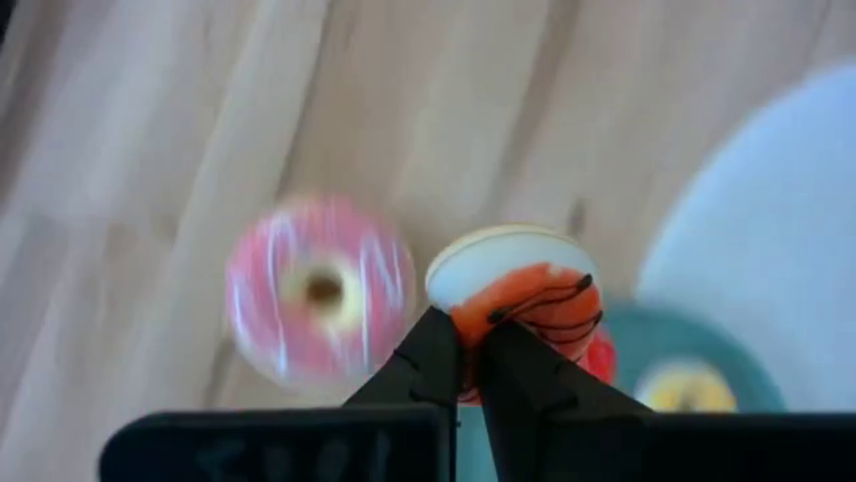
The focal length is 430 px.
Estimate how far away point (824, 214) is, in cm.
22.8
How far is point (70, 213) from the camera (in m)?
0.206
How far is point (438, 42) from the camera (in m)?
0.209
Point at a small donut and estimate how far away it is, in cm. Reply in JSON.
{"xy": [512, 273], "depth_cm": 9.2}
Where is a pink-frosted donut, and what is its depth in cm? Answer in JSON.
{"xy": [313, 336], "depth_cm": 18.9}
